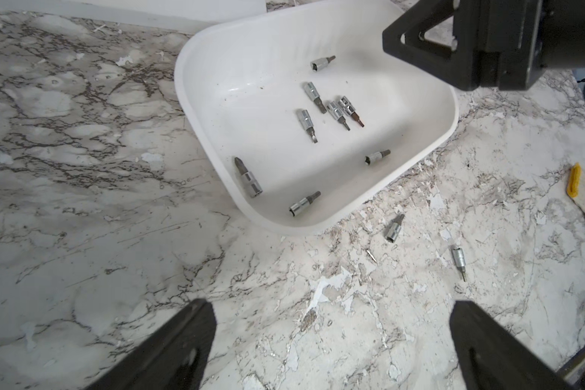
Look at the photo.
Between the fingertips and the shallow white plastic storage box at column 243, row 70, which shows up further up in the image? the shallow white plastic storage box at column 243, row 70
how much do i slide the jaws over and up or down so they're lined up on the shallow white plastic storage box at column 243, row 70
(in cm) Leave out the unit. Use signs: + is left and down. [8.3, -5.7]
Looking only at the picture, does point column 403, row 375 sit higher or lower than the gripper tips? lower
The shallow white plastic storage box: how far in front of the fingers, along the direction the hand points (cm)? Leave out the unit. 19.2
